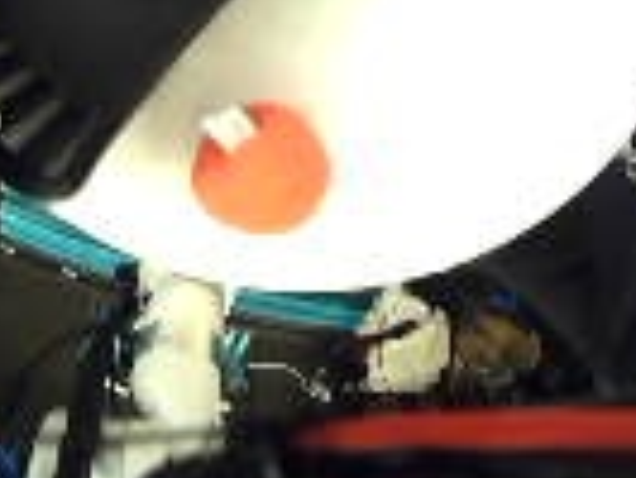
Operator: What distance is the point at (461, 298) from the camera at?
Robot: 138.9 cm
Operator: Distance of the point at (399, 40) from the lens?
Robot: 30.8 cm
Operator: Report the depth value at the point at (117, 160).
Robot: 34.4 cm
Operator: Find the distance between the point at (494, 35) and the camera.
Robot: 31.1 cm
